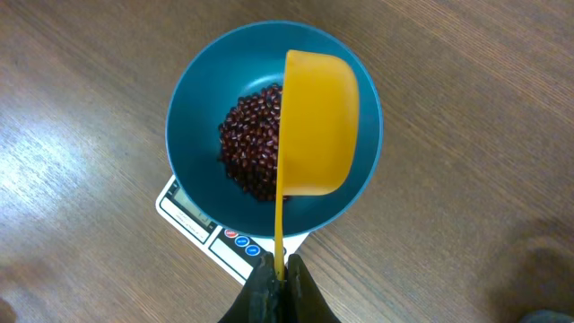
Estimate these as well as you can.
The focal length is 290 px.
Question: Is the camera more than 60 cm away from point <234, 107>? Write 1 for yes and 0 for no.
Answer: 0

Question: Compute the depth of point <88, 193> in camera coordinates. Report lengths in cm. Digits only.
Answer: 35.0

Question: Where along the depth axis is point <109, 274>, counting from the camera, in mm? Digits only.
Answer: 341

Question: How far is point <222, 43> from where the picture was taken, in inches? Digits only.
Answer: 9.3

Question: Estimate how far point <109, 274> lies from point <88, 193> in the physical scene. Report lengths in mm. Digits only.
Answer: 101

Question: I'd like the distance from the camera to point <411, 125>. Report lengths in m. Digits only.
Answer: 0.312

